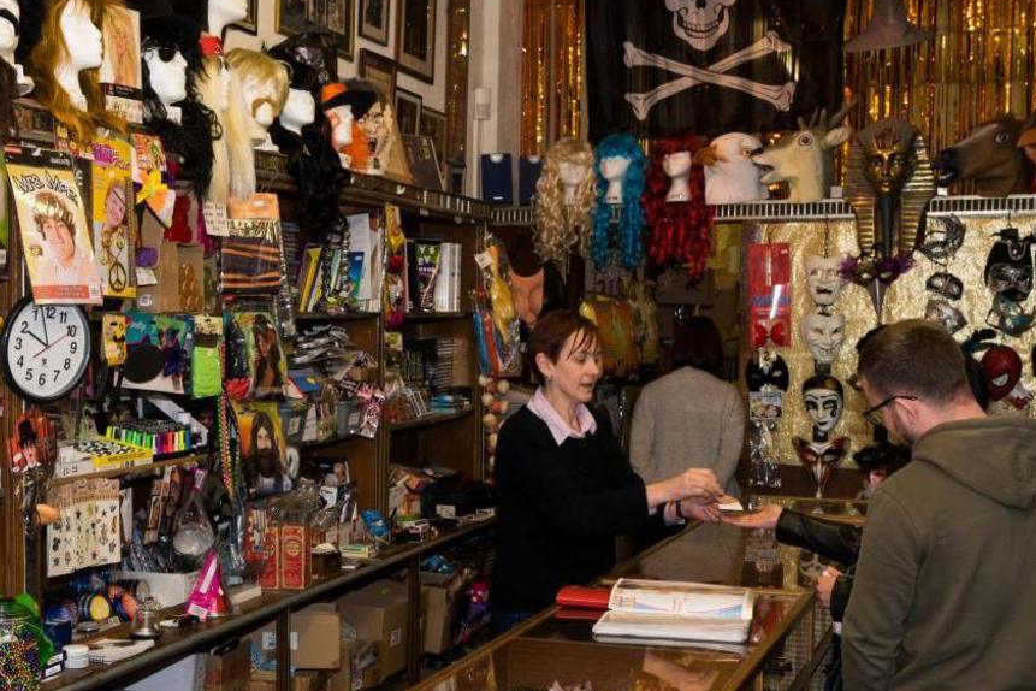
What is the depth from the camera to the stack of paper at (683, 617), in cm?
381.8
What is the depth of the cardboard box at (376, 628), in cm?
555.9
